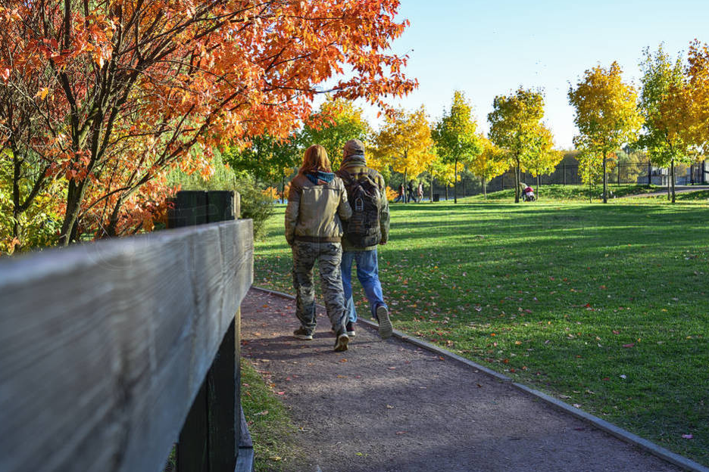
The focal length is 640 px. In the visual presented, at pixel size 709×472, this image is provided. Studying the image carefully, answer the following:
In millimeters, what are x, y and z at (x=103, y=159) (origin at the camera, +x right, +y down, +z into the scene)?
(-2656, -805, 6688)

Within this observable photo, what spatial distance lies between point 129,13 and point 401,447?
198 inches

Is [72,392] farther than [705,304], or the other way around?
[705,304]

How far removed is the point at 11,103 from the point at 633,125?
4179cm

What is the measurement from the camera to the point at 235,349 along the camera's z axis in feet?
8.67

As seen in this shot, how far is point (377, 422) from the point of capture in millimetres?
5254

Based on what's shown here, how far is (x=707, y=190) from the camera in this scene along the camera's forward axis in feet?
138

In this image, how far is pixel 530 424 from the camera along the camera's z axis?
5209 mm

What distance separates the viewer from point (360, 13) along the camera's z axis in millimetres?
7010

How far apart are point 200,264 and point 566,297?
998cm

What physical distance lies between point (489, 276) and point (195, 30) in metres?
8.14

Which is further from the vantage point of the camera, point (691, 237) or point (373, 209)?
point (691, 237)

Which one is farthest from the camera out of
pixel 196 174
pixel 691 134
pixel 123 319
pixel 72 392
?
pixel 691 134

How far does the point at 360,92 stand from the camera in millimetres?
7622

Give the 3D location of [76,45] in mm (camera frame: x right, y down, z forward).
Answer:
(-2118, -1459, 4822)

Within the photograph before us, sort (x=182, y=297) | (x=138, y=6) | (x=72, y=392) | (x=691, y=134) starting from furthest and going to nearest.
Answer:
(x=691, y=134)
(x=138, y=6)
(x=182, y=297)
(x=72, y=392)

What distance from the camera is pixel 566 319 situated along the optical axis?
29.2 feet

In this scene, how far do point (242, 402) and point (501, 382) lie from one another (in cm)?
256

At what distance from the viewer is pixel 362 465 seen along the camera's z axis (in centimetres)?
445

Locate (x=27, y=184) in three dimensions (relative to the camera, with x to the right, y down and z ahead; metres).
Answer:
(-4.31, -0.67, 8.32)

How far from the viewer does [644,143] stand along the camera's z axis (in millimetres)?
43740

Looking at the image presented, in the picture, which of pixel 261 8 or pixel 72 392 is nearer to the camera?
pixel 72 392

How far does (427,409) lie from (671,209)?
2783 centimetres
